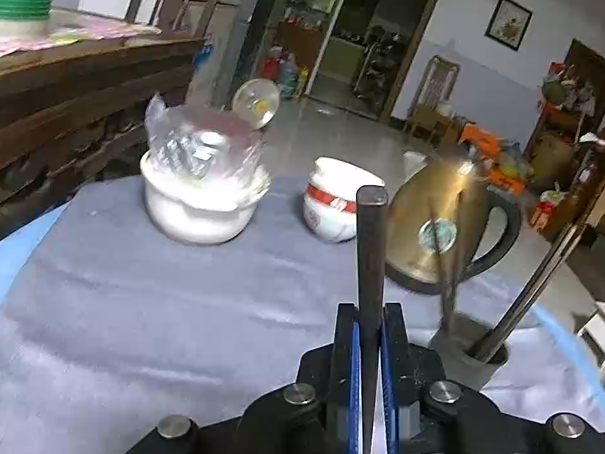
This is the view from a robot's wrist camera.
Q1. distance from camera to the gold kettle at (426,201)?
A1. About 22.5 inches

Q2. Find the real distance, not the image one, between the plastic bag at (208,148) and the gold kettle at (426,201).
A2. About 12.1 inches

Q3. Camera-to-plastic bag at (208,148) range?
A3. About 17.5 inches

Q4. check: width of the gold kettle at (426,201) < 6 inches? True or false?
A4. False

